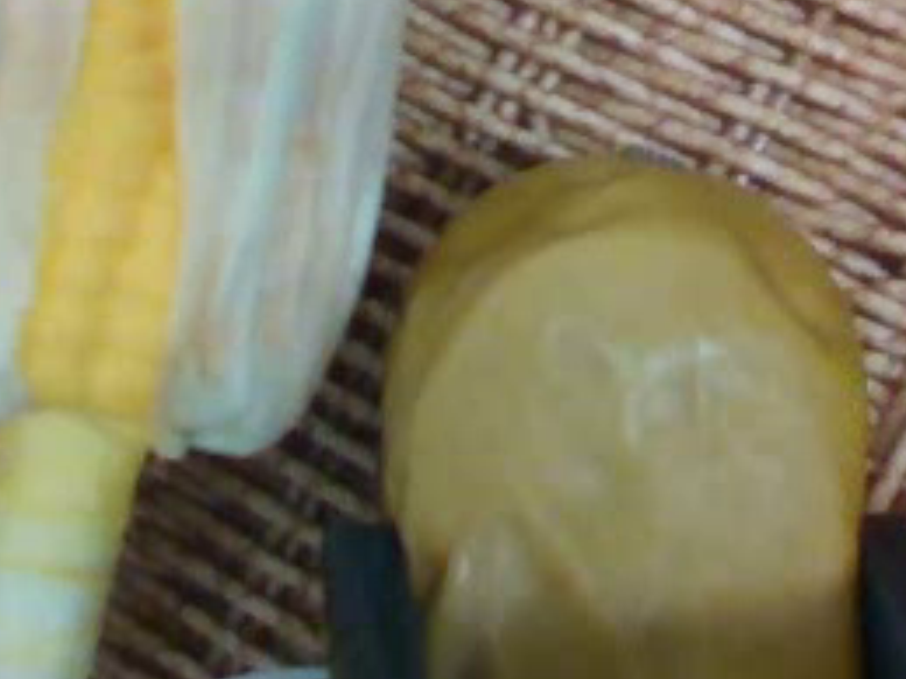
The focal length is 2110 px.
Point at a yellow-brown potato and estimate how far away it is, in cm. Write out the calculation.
Position in the image: (624, 407)
Edge pixels: (411, 560), (855, 560)
Span in pixels = 855 - 411 = 444 px
Physical span ≈ 3.9 cm
Depth = focal length × physical span / span in pixels = 2110 × 3.9 / 444 = 18.5 cm
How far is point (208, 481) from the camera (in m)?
0.251
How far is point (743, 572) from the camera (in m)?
0.181
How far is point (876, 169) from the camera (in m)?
0.242
